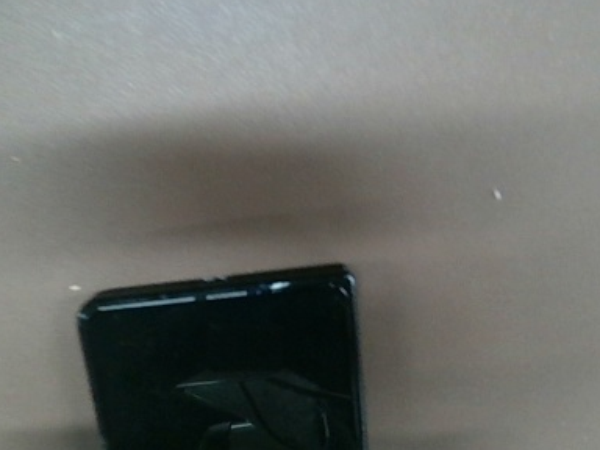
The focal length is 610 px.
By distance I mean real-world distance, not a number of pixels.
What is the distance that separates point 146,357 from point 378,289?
6.4 cm

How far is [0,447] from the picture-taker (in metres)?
0.163

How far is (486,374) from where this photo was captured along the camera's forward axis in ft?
0.555

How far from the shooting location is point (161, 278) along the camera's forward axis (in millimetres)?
157

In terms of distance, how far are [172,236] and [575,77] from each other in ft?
0.356

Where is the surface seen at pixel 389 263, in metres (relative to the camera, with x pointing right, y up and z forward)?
(0.024, -0.010, 0.161)

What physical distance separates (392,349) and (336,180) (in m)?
0.050

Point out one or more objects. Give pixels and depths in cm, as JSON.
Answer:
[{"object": "phone", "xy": [225, 408], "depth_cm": 15.5}]

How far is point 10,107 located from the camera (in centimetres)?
14.6

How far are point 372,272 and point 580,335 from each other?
6.3 centimetres

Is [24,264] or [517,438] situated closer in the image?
[24,264]

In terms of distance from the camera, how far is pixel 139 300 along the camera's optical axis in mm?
150

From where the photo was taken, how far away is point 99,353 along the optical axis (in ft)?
0.493

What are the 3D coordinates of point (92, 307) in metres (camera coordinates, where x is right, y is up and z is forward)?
(-0.052, -0.021, 0.149)

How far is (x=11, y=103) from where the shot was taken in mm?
146

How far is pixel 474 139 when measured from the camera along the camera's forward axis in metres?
0.156

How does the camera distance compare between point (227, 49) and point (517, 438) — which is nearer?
point (227, 49)
